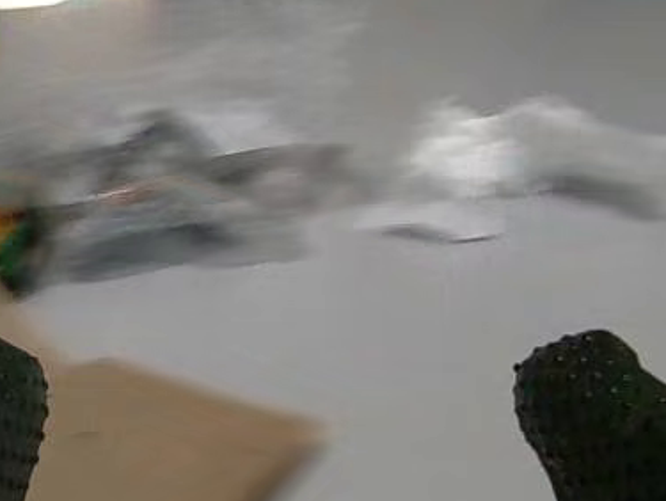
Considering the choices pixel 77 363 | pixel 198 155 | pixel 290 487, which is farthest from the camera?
pixel 198 155

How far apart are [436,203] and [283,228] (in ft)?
0.186

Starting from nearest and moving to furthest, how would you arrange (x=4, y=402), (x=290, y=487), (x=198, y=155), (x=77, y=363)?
(x=4, y=402), (x=290, y=487), (x=77, y=363), (x=198, y=155)

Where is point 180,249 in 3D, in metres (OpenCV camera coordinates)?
(-0.055, -0.001, 0.255)

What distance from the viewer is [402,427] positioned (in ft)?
0.573

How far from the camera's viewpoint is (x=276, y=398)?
0.185 meters

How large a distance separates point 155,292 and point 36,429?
5.87 inches

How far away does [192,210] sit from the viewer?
0.810ft

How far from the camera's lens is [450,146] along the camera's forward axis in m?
0.290

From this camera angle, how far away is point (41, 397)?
89 mm

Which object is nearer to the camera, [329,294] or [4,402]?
[4,402]

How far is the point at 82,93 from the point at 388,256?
0.125 meters

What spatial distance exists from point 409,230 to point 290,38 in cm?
8.3

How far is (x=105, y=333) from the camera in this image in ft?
0.707

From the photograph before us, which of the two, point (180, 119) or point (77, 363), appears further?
point (180, 119)

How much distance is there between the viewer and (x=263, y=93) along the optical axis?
0.913 ft

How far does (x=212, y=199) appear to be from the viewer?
9.77 inches

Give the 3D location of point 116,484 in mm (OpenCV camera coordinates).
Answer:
(-49, 53, 157)

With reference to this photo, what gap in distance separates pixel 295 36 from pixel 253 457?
167mm

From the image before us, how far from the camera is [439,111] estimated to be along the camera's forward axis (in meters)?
0.305

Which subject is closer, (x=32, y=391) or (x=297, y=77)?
(x=32, y=391)

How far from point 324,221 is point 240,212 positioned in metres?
0.036

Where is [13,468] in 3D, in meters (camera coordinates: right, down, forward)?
(-0.038, 0.026, 0.079)
